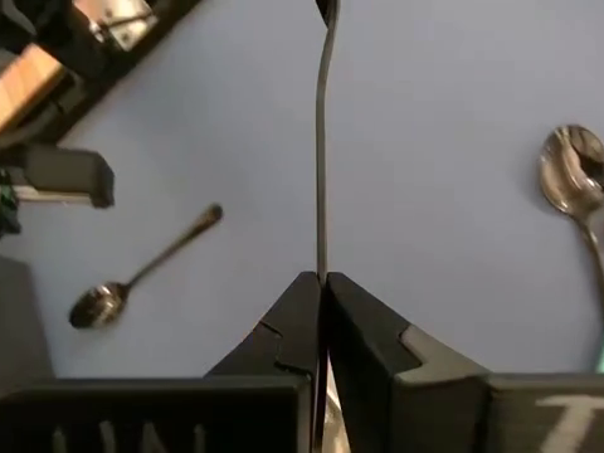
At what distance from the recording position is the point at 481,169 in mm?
287

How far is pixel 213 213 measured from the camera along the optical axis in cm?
36.2

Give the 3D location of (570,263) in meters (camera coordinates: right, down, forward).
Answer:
(0.164, 0.023, 0.253)

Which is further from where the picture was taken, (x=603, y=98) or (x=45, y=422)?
(x=603, y=98)

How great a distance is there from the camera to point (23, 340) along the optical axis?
1.202 ft

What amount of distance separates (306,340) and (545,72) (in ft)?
1.004

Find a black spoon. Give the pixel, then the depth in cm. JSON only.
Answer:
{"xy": [322, 150], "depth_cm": 33.8}

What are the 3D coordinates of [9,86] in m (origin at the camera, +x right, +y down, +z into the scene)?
(-0.364, -0.175, 0.494)

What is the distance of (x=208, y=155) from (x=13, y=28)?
0.170m

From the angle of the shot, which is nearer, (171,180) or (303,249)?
(303,249)

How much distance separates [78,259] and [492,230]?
38.0 cm

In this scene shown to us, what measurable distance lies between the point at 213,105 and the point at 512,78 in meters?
0.260

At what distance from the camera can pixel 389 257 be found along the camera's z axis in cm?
29.4

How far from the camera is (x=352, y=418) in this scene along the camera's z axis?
79 mm

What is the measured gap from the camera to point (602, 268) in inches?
9.63

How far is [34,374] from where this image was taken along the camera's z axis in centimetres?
35.6

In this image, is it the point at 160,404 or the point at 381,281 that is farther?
the point at 381,281

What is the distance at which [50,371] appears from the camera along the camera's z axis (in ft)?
1.233
